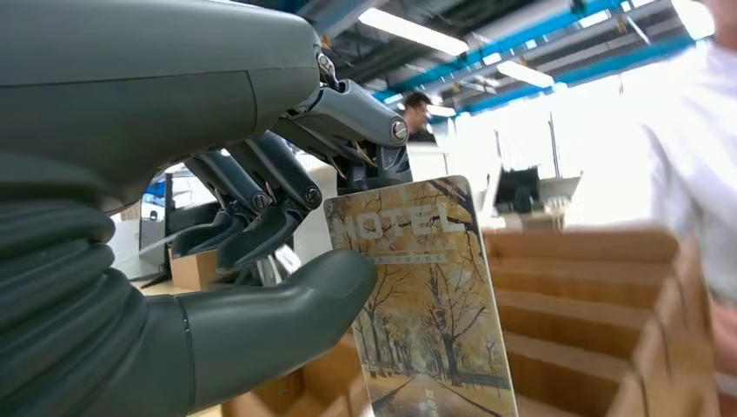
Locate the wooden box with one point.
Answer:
(591,304)

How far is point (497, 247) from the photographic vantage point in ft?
0.737

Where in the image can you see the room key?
[426, 304]
